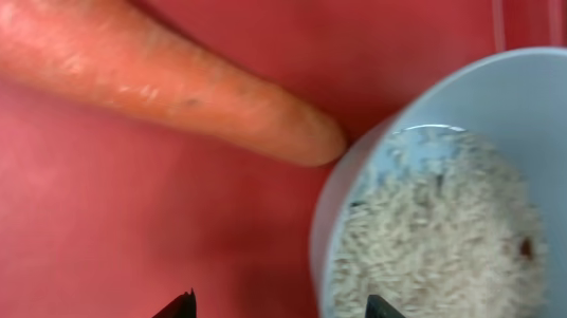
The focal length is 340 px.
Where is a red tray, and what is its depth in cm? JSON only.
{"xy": [111, 211], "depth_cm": 11.2}
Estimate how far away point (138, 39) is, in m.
0.08
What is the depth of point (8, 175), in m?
0.10
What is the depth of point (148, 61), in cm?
8.6
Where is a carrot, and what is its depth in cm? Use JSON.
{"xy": [81, 48], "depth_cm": 7.9}
